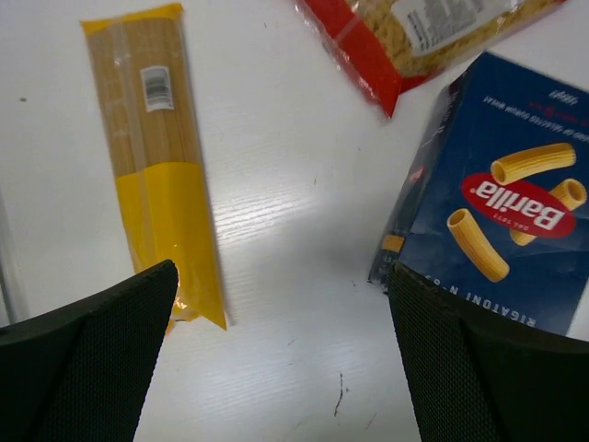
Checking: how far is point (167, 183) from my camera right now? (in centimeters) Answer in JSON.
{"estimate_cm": 29.6}
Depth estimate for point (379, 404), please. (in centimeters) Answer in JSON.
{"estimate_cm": 33.5}
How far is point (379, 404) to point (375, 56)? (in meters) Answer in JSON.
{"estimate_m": 0.312}
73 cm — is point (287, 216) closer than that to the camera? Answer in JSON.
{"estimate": true}
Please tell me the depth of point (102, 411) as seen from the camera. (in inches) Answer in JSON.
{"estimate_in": 3.6}
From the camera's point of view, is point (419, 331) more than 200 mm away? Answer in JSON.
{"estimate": false}
